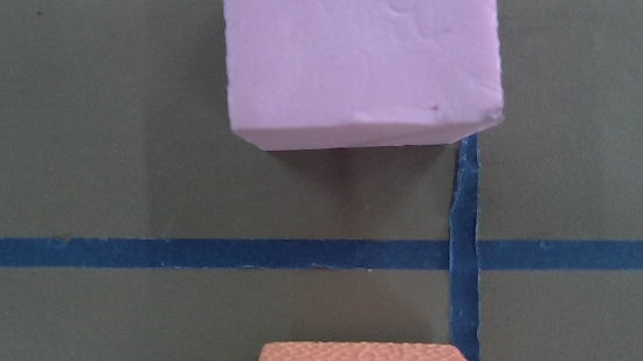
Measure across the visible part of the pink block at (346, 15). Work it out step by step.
Physical span ≈ 6.2 cm
Endpoints: (226, 20), (496, 10)
Span in pixels = √((496 − 226)² + (20 − 10)²) = 270 px
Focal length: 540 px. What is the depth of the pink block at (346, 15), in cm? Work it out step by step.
Distance = focal length × physical span / span in pixels = 540 × 6.2 / 270 = 12.4 cm
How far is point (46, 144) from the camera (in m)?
0.18
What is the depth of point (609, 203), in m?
0.18
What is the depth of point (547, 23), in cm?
18.3
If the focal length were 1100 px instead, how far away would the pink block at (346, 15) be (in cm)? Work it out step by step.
Distance = focal length × physical span / span in pixels = 1100 × 6.2 / 270 = 25.3 cm
